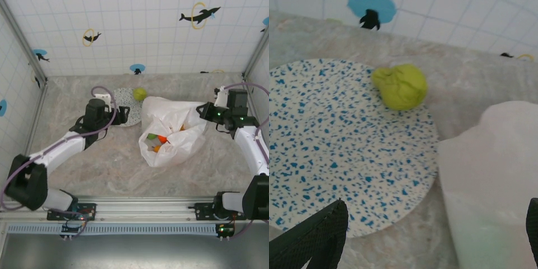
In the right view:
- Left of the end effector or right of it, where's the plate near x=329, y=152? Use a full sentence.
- For alignment with the plate near x=329, y=152, the direction of travel is left.
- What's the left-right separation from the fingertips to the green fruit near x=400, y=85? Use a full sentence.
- The lateral offset of the green fruit near x=400, y=85 from the gripper fingertips is 0.047 metres to the left.
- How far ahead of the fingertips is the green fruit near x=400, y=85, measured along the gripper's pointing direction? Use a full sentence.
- The approach depth from the fingertips to the green fruit near x=400, y=85 is about 0.220 metres.
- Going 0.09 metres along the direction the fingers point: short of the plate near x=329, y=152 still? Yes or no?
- yes
